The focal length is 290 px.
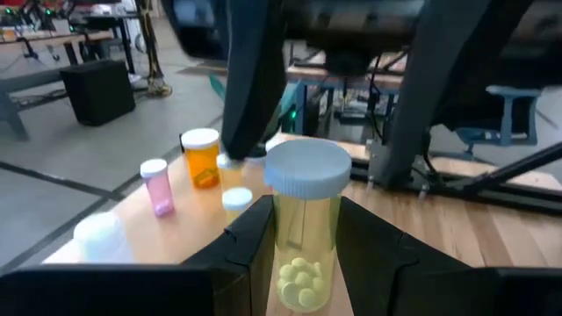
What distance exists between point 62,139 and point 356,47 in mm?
3359

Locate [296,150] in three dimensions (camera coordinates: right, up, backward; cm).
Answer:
(0.5, 0.3, -9.8)

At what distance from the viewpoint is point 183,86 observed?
167.54 inches

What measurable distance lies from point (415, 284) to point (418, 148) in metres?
0.04

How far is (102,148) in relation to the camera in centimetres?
257.1

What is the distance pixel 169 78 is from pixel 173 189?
4742 millimetres

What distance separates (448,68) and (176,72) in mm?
5389

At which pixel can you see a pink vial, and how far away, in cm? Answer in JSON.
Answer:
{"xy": [158, 186], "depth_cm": 30.3}

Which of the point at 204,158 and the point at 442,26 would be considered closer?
the point at 442,26

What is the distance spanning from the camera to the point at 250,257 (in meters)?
0.06

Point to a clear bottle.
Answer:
(302, 229)

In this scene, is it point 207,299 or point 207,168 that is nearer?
point 207,299

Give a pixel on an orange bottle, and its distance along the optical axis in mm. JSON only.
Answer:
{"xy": [201, 158], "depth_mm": 354}

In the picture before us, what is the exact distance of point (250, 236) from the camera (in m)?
0.07

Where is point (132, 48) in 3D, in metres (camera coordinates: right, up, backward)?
(-2.192, 1.625, -4.105)

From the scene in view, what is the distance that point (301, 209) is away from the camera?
3.55 inches

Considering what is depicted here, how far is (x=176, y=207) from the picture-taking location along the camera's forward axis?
334mm

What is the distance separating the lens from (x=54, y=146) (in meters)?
2.60

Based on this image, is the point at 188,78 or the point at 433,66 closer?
the point at 433,66

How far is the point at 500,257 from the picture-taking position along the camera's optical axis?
46.5cm
